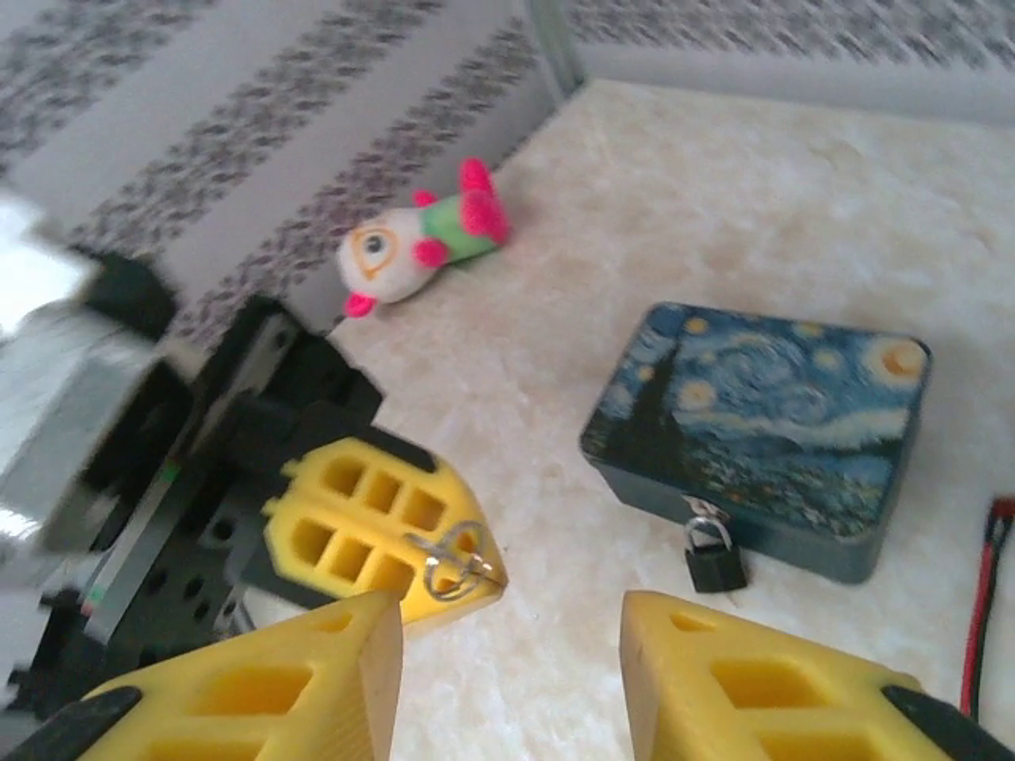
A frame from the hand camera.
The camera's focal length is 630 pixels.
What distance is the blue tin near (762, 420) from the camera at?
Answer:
I'd estimate 14.0 in.
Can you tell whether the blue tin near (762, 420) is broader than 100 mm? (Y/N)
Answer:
Y
